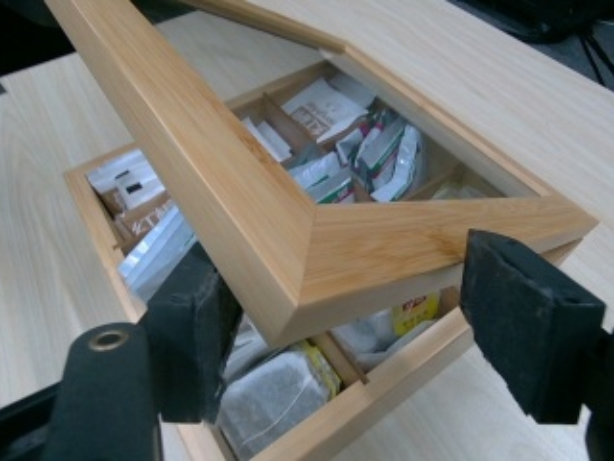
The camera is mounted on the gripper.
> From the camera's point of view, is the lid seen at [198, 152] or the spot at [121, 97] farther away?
spot at [121, 97]
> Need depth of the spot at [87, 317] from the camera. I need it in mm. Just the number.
295
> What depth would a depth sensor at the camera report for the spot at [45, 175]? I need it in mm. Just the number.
380
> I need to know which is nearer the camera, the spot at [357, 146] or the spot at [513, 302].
spot at [513, 302]
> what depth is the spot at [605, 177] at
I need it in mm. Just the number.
354
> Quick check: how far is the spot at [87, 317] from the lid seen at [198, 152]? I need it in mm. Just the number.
255
